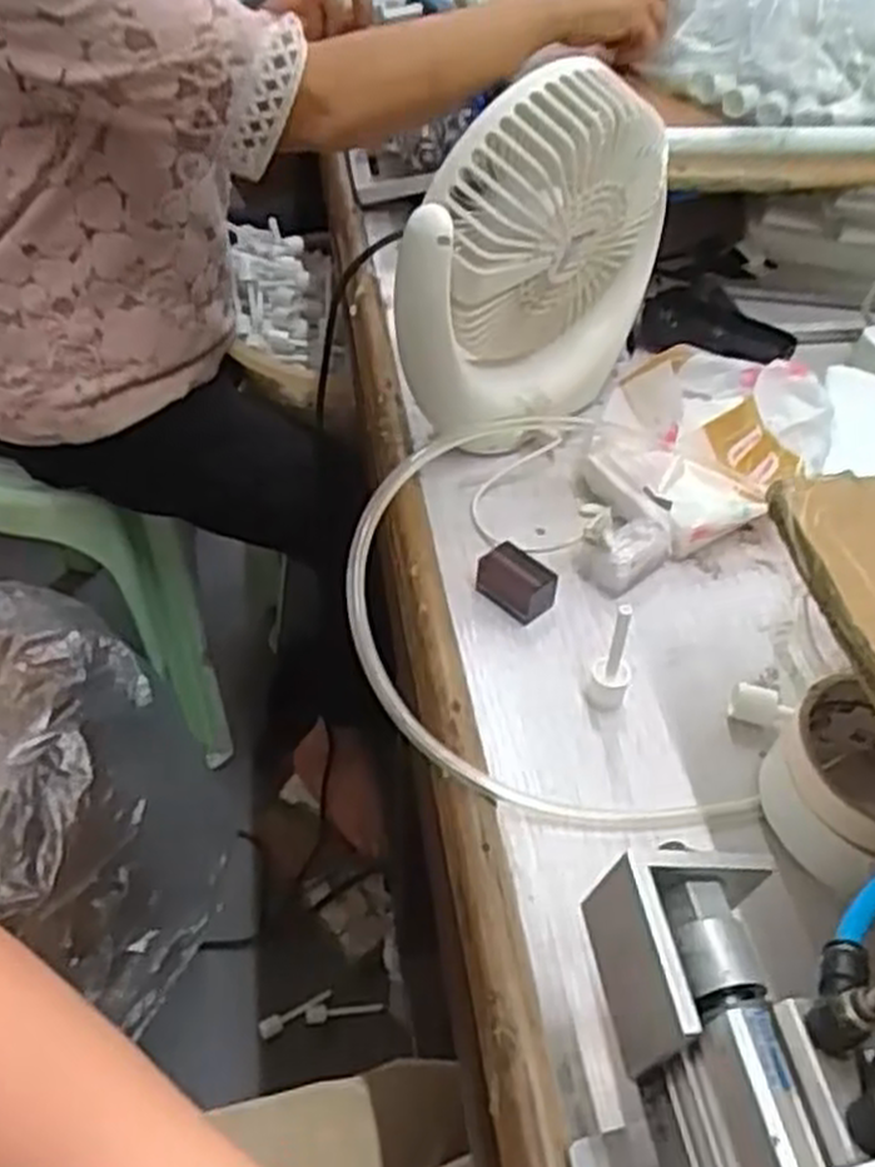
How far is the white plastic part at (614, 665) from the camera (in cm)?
46.7
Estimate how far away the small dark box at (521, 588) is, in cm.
53.0
